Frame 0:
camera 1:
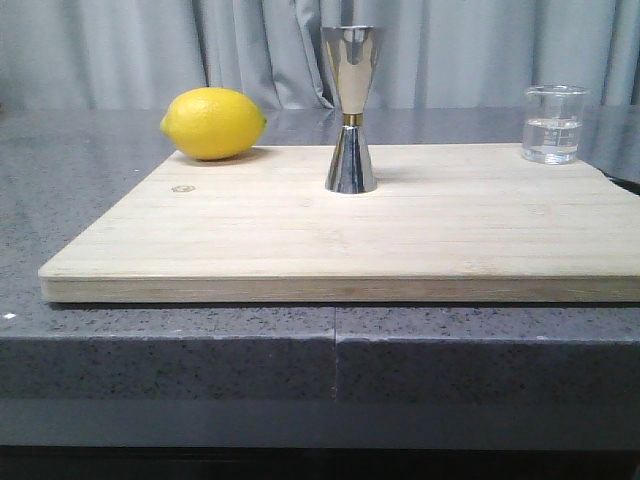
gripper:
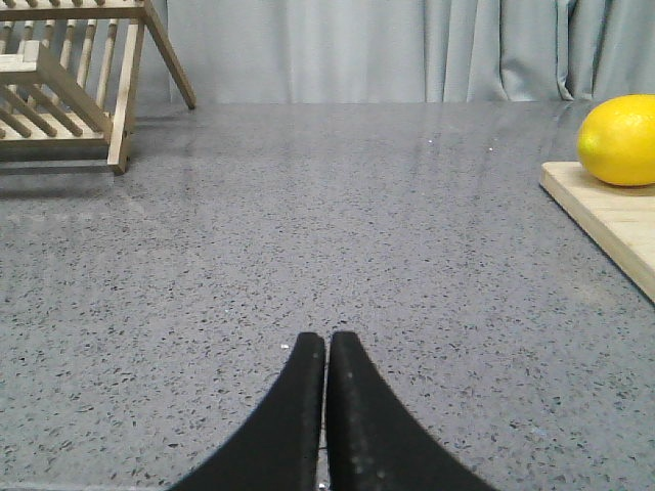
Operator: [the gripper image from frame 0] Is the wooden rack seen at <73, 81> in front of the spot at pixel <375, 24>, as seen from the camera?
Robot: Yep.
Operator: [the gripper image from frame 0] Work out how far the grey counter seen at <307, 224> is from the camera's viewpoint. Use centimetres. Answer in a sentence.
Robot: Its depth is about 37.0 cm.
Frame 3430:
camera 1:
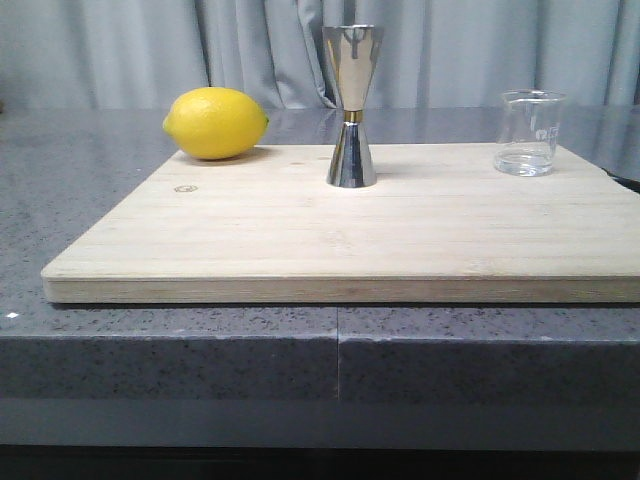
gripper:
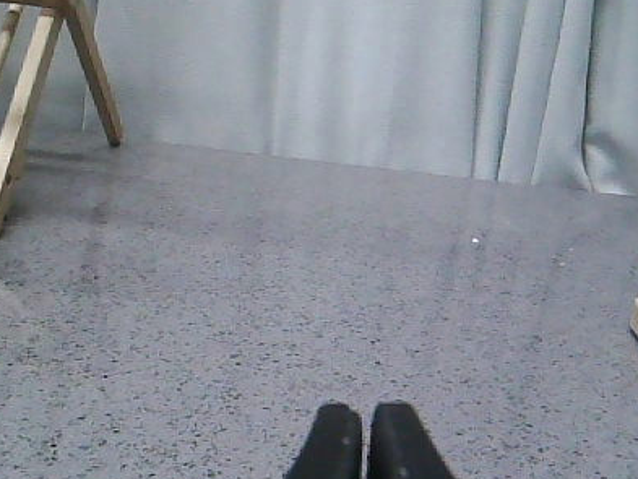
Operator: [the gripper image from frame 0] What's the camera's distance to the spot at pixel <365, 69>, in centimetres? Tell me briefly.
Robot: About 72.1 cm.
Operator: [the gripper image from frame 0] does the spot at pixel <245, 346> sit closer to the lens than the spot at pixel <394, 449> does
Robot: Nope.
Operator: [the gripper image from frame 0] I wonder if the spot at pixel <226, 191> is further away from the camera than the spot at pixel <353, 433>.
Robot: Yep.
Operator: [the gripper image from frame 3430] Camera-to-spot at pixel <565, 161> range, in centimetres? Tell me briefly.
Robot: About 75.1 cm.
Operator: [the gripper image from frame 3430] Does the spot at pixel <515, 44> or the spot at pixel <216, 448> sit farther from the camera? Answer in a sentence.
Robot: It's the spot at pixel <515, 44>.
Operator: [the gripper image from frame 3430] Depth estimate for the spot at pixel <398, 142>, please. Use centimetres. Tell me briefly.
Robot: Roughly 76.3 cm.
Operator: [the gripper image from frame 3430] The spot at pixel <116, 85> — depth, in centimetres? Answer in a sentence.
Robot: Its depth is about 75.5 cm.
